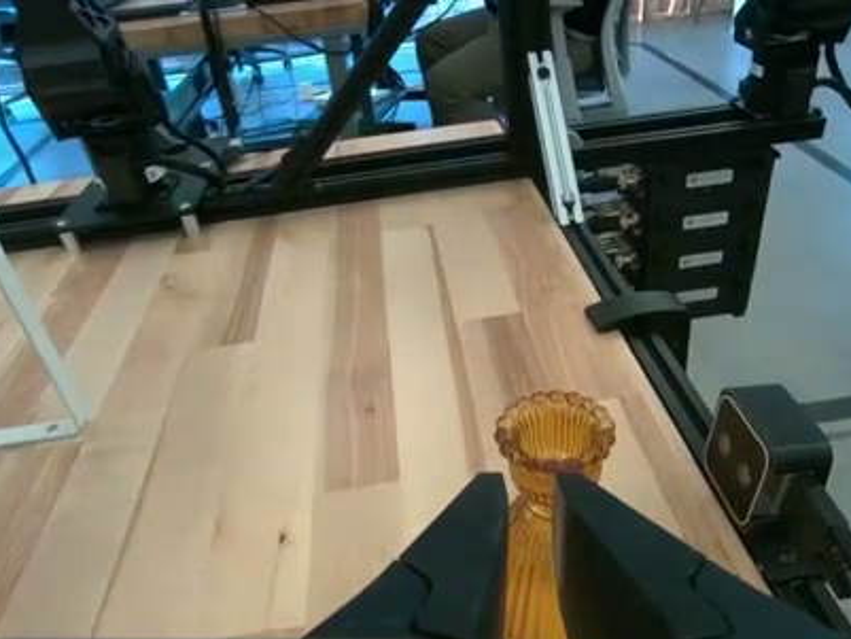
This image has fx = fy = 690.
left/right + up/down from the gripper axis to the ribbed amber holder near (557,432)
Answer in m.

right by 0.021 metres; down by 0.042 metres

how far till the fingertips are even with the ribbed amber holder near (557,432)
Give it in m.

about 0.128 metres

